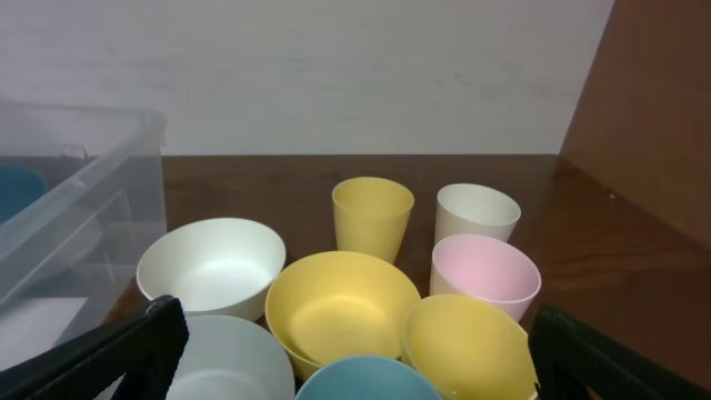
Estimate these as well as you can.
Coming at the light blue cup @ (363, 377) from the same side as the pink cup @ (482, 268): is that the right or left in the camera image?
Right.
To line the light blue cup @ (363, 377) up vertically with the pink cup @ (482, 268) in the picture, must the light blue cup @ (363, 377) slide to the right?
Yes.
If you were moving the white bowl @ (213, 265) instead, would you move it right or left, as the camera sees it, to put it dead centre?
Right.
If the light blue cup @ (363, 377) and the pink cup @ (482, 268) were slid sideways until both sat on one line of sight from the camera, which would block the view of the other, the pink cup @ (482, 268) or the light blue cup @ (363, 377)?
The light blue cup.
